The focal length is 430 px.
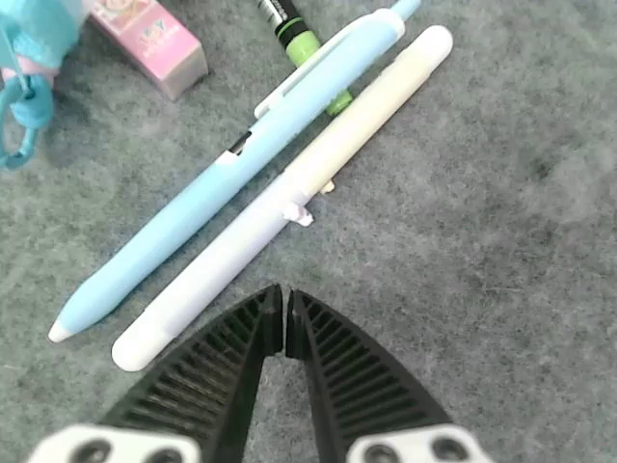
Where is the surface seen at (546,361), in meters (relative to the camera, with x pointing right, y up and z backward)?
(0.074, -0.042, -0.140)

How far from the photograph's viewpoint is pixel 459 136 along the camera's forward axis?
0.146 m

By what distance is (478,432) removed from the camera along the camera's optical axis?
136mm

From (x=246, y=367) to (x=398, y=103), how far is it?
0.095 meters

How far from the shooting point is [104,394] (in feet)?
0.419

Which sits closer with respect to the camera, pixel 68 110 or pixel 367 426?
pixel 367 426

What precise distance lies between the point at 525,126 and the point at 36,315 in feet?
0.547

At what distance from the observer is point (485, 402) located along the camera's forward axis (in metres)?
0.137

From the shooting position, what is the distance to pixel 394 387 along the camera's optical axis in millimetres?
91

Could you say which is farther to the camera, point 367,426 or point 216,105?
point 216,105

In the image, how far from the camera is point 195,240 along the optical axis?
13.5cm

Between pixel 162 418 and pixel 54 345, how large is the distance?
0.066 meters

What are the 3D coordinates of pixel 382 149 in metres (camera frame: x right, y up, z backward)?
(0.021, 0.027, -0.144)

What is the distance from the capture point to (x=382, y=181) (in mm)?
142

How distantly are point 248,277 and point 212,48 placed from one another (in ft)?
0.246

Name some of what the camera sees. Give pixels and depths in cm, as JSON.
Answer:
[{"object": "blue pen", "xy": [231, 164], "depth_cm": 12.6}]

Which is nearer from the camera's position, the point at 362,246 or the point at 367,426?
the point at 367,426

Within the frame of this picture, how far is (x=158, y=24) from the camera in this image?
0.128m
